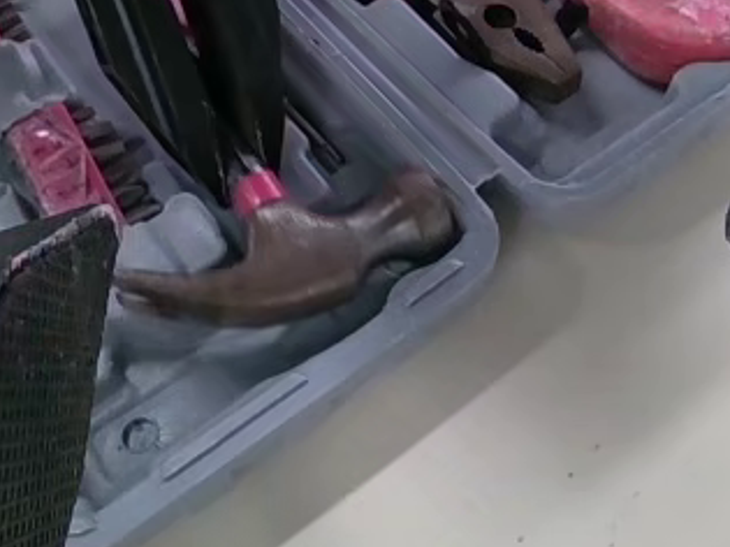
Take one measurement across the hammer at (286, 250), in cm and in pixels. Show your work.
Real size ≈ 2.9 cm
Edges: (286, 193), (286, 321)
Size in the image = 321 - 193 = 128 px
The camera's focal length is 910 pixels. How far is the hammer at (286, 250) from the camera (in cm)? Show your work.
Distance from the camera = focal length * real size / size in the image = 910 * 2.9 / 128 = 20.6 cm
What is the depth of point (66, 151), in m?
0.225
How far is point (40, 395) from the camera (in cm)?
7.8
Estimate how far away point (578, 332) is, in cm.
20.1
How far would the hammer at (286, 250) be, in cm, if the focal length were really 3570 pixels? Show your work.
Distance from the camera = focal length * real size / size in the image = 3570 * 2.9 / 128 = 80.9 cm
